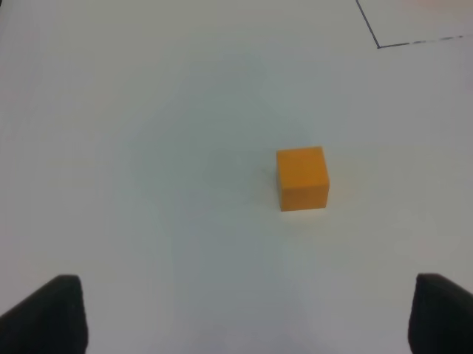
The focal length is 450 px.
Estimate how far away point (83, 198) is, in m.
0.409
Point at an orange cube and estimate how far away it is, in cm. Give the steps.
Pixel: (303, 175)
Edge pixels: (300, 148), (306, 209)
Apparent size = sqrt((306 - 300)^2 + (209 - 148)^2) = 61 px
Physical size ≈ 5.2 cm
Distance from the camera = focal length * physical size / apparent size = 450 * 5.2 / 61 = 38.4 cm
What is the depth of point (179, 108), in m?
0.466
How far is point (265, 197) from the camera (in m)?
0.396
